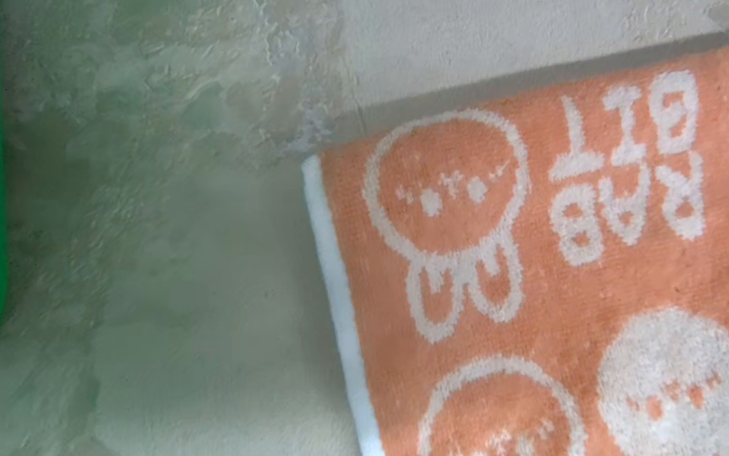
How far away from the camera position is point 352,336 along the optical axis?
0.580 feet

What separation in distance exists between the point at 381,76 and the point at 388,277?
62 mm

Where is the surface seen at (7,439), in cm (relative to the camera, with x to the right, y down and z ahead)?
(-10.1, 5.7, 18.2)

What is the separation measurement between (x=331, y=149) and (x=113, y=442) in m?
0.10

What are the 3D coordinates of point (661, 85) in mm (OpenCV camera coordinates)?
(100, -45, 174)

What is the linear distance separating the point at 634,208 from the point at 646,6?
0.07 metres

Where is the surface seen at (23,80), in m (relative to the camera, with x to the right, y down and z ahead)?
(-0.103, -0.043, 0.195)

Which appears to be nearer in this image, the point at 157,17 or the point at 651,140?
the point at 651,140

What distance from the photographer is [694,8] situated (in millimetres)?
183

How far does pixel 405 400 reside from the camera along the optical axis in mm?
173

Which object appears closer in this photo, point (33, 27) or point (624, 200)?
point (624, 200)

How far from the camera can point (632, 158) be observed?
0.17 metres

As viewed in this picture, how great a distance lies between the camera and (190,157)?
188mm

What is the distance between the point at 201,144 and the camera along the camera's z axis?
18.9cm

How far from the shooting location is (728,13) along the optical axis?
0.595ft

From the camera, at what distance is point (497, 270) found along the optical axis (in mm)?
177

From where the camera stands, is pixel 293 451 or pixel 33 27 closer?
pixel 293 451

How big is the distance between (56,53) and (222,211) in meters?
0.07

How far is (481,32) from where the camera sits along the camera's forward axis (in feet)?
0.61

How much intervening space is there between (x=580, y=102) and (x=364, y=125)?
72 mm
